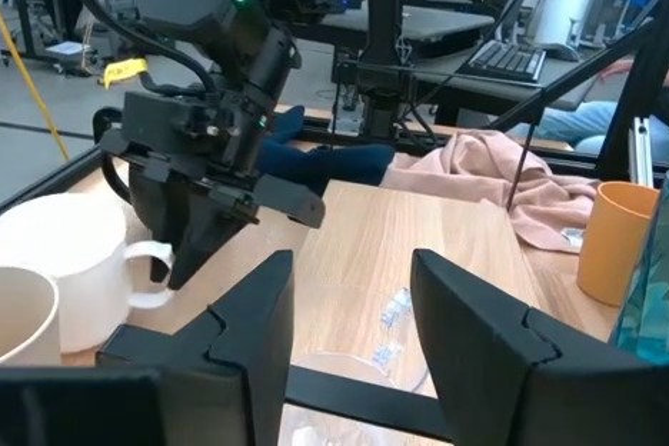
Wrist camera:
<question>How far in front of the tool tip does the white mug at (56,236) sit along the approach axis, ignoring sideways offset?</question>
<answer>Approx. 19.3 centimetres</answer>
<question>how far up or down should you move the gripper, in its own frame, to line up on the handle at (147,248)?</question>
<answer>Down 9.5 centimetres</answer>
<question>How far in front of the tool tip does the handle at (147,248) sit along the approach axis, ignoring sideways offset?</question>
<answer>Approx. 20.2 centimetres</answer>
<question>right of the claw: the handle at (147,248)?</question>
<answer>No</answer>
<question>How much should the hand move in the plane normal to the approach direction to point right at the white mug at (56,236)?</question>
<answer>Left 18.9 centimetres / down 8.2 centimetres</answer>
